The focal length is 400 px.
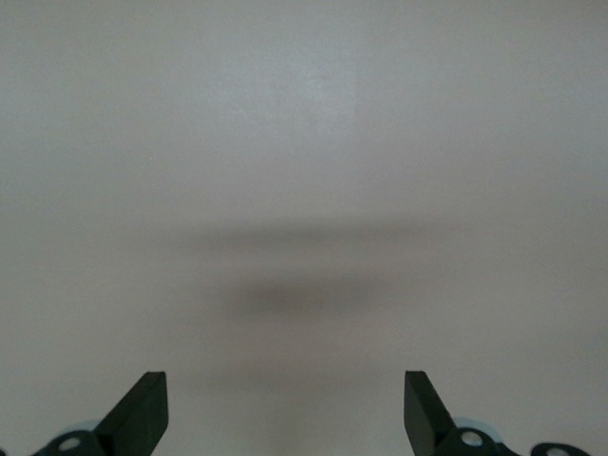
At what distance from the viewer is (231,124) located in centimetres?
52.7

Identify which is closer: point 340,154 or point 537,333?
point 340,154

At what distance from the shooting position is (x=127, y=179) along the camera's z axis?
541 mm

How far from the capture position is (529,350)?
1.918 feet

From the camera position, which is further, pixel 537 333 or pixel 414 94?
pixel 537 333

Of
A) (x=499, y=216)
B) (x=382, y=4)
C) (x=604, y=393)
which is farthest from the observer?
(x=604, y=393)

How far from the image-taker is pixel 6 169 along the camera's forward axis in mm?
539

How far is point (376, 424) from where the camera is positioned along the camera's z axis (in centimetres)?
60.9

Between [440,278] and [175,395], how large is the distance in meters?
0.425

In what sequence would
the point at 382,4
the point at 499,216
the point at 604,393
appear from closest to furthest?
the point at 382,4 → the point at 499,216 → the point at 604,393

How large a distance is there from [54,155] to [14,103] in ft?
0.261

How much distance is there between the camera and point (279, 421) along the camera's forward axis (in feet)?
1.997

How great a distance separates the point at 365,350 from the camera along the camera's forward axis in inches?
23.07

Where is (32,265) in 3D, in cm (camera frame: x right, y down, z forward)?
(-37.8, 5.2, 56.4)

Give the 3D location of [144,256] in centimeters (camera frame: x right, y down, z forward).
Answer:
(-22.0, 3.9, 56.1)

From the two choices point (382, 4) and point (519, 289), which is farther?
point (519, 289)

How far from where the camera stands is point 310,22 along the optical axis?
19.78 inches

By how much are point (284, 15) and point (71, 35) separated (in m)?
0.269

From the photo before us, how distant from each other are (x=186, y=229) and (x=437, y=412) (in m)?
0.483

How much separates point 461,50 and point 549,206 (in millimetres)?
242

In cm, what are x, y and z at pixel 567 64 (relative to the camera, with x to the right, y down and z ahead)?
(34.2, -21.1, 50.9)

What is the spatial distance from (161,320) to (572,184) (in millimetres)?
603

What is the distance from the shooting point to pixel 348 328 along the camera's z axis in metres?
0.580
